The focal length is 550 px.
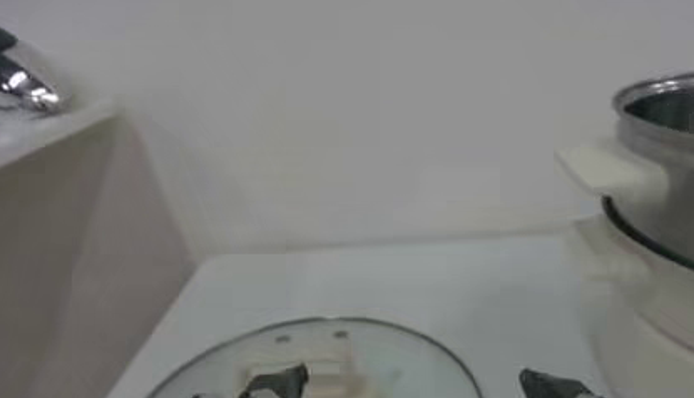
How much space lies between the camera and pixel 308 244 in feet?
2.40

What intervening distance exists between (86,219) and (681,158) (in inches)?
27.91

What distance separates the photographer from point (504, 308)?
53.5cm

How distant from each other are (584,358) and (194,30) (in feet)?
1.78

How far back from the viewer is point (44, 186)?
74.9 centimetres

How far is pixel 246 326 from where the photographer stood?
56.4 cm

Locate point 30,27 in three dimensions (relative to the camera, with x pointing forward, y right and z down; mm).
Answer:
(684, -363, -196)

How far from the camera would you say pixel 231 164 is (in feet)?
2.33

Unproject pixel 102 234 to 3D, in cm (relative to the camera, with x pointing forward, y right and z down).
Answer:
(76.3, -32.5, 4.9)

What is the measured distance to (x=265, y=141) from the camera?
69.5 centimetres

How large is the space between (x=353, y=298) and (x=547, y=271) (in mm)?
217

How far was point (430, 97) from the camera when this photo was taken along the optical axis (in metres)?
0.65

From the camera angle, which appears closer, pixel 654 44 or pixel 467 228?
pixel 654 44

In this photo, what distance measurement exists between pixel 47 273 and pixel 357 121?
48.5 centimetres

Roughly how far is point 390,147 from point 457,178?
91 mm

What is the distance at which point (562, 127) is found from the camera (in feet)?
2.11

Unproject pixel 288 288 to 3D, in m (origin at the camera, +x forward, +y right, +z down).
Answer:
(0.630, -0.066, 0.102)

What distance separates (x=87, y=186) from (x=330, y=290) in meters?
0.36

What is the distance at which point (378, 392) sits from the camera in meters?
0.44

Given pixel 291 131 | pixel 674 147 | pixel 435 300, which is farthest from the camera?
pixel 291 131

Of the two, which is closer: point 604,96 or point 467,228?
point 604,96

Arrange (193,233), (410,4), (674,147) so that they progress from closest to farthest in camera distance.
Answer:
(674,147) < (410,4) < (193,233)

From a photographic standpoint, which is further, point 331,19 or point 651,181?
point 331,19
